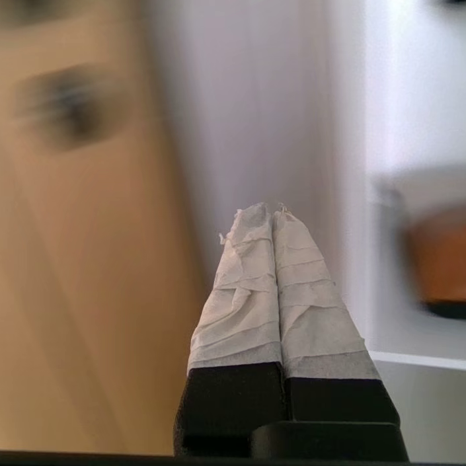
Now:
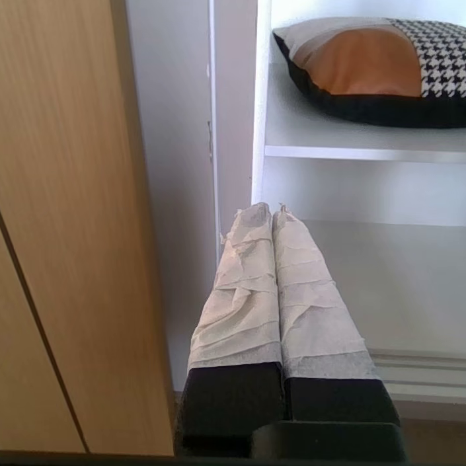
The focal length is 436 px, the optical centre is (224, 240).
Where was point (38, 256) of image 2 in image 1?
out of view
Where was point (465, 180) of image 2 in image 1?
out of view
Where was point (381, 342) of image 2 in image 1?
out of view
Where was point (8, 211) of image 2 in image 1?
out of view
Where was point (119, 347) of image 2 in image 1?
out of view
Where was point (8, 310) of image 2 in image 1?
out of view
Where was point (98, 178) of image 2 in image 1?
out of view
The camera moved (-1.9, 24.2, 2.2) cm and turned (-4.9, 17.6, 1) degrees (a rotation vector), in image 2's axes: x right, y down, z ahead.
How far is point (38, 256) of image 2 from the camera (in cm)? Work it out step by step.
In image 1: out of view, so can't triangulate
Depth by eye ~ 42.5 cm
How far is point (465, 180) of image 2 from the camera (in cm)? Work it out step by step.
In image 1: out of view, so can't triangulate
Depth by eye ~ 112.1 cm
